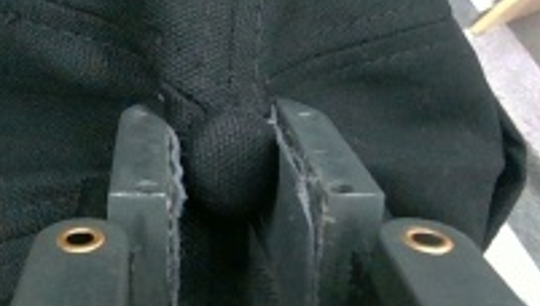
Q1. Find the depth of point (57, 89). Use cm. Round it. Just the number.
A1. 11

Q2. What is the true 3D distance from point (396, 38) to the black cap at (138, 30)? Use cm. Round it. Just the number.
A2. 6

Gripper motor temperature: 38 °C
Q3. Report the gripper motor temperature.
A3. The gripper motor temperature is 38 °C.

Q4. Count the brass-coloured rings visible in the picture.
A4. There are two brass-coloured rings.

Q5. Estimate the camera's range to the black cap at (138, 30). Use cm. Round it. Just the number.
A5. 10

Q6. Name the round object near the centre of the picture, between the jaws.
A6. A black fabric-covered button

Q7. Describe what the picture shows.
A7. A gripper's two dark jaws are positioned around the round, fabric-covered button on what looks like a black cap.

